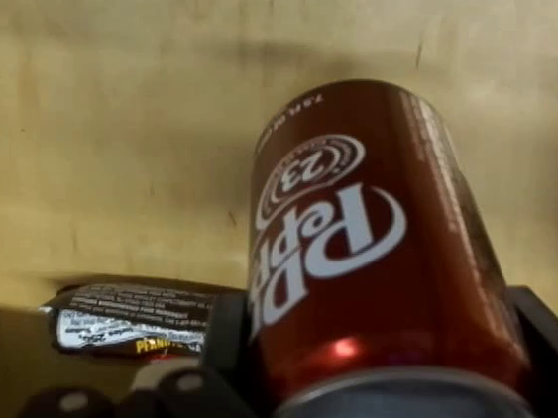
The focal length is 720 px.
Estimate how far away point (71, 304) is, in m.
0.283
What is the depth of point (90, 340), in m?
0.283
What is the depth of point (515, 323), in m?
0.137
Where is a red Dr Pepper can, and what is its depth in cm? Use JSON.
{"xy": [387, 348], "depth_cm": 12.4}
